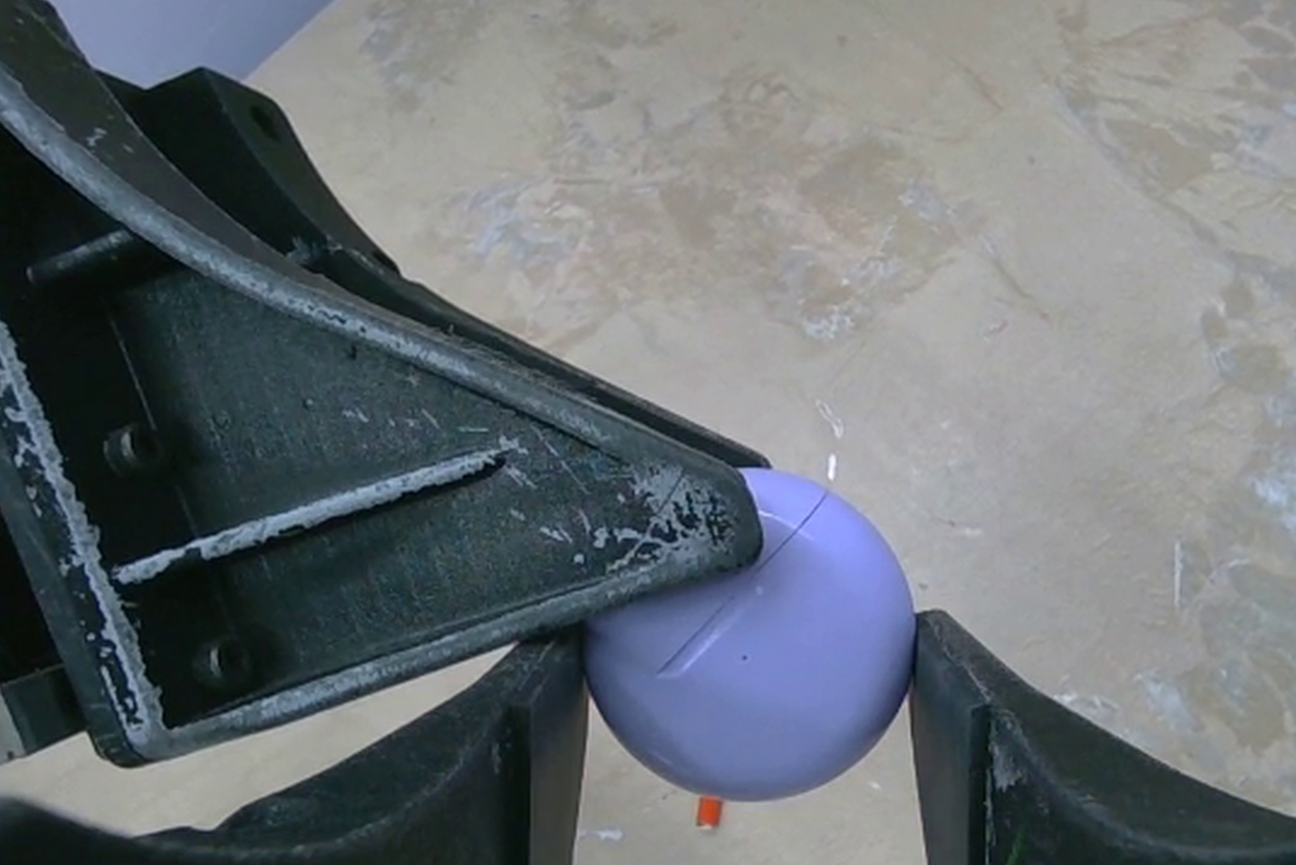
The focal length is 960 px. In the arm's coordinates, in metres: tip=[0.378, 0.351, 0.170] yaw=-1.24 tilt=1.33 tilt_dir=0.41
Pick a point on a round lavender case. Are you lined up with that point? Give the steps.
Round lavender case: pixel (757, 679)
Spot straight below the gripper: (752, 629)
Error right in the picture ≈ 0.003 m
Error up in the picture ≈ -0.012 m
Picture right, in the arm's axes = (cos(yaw), sin(yaw)) = (cos(-1.24), sin(-1.24)) = (0.325, -0.946)
Picture up, in the arm's axes = (-sin(yaw), cos(yaw)) = (0.946, 0.325)
Move = error right × picture right + error up × picture up = 0.003 × (0.325, -0.946) + (-0.012) × (0.946, 0.325) = (-0.010, -0.007) m
Target = tip + move = (0.378, 0.351) + (-0.010, -0.007) = (0.368, 0.344) m
Distance to move = √((-0.010)² + (-0.007)²) = 0.012 m
Lined up (within 0.02 m)? 0.012 < 0.02, so yes
